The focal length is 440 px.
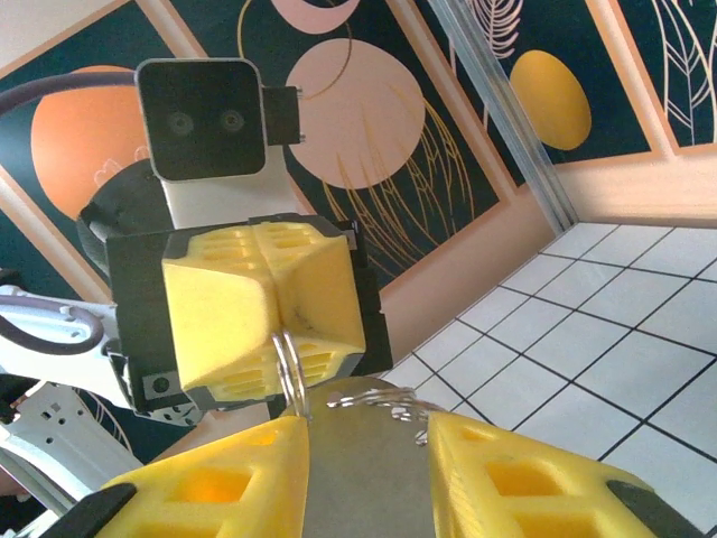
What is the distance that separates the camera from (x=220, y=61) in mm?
159

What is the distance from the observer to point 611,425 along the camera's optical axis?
16.99 inches

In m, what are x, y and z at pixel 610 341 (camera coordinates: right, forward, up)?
(0.302, 0.527, -0.081)

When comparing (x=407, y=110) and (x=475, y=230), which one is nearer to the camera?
(x=407, y=110)

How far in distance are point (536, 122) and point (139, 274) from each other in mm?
801

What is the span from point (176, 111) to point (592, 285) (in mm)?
638

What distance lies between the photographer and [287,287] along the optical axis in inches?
3.89

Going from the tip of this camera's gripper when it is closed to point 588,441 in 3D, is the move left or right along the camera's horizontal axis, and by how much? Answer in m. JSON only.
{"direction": "right", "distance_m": 0.225}

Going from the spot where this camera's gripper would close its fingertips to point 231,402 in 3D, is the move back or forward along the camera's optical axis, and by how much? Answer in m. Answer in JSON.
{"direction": "forward", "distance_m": 0.041}

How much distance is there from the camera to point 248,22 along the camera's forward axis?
27.94 inches

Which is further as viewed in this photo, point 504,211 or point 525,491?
point 504,211

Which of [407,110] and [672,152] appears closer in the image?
[672,152]

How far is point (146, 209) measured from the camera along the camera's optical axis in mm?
232

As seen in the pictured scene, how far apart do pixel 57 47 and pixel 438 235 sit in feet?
2.23

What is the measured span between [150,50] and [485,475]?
0.80m

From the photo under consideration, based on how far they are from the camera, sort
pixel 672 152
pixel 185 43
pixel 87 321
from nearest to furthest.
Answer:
pixel 87 321 → pixel 672 152 → pixel 185 43

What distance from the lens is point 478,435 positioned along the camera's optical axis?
79 millimetres

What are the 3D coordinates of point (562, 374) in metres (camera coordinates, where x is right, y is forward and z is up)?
(0.245, 0.527, -0.121)

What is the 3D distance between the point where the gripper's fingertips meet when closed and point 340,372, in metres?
0.04

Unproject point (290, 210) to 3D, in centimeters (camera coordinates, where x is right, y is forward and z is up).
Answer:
(-2.9, 18.9, 2.7)

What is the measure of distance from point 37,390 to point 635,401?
0.57 metres

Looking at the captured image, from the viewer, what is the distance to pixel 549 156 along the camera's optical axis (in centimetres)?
82.4

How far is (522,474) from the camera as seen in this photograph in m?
0.07

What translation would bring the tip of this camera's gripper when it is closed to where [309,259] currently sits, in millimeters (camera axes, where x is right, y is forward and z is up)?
(-14, 16, 38)

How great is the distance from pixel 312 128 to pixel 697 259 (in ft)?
1.95

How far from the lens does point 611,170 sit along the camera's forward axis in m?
0.71

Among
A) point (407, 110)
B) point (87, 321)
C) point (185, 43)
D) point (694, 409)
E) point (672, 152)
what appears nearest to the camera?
point (87, 321)
